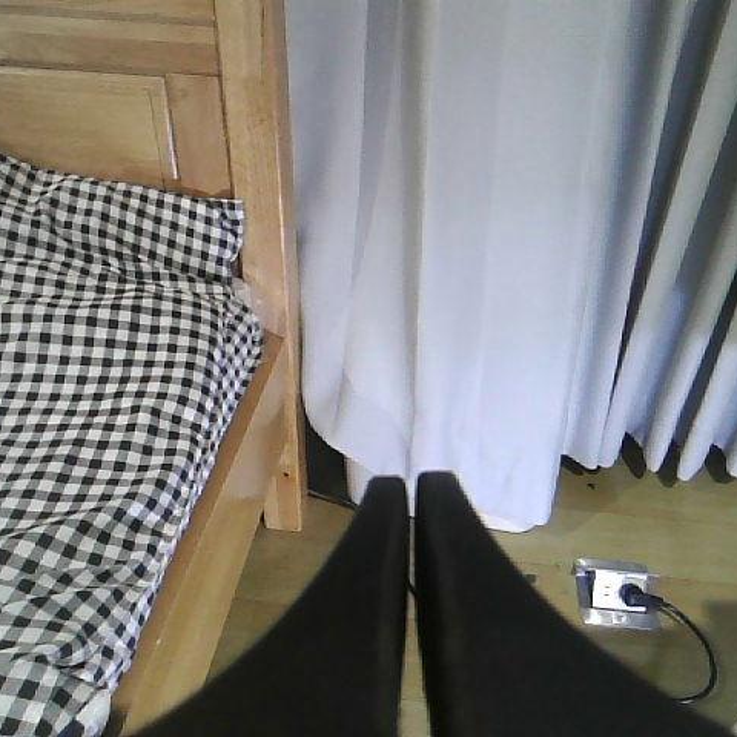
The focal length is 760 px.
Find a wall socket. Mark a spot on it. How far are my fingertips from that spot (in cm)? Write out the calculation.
Where the fingertips would meet: pixel (411, 525), depth ≈ 12.0 cm
Wall socket: pixel (599, 576), depth ≈ 120.8 cm
Forward = object depth - fingertip depth = 120.8 - 12.0 = 108.8 cm
Right of the fingertips ≈ 30.0 cm
Down from the fingertips ≈ 35.2 cm
Distance = √(forward² + right² + down²) = √(108.8² + 30.0² + 35.2²) = 118.2 cm
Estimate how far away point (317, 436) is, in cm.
127.3
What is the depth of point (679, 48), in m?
0.98
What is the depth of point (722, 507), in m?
1.39
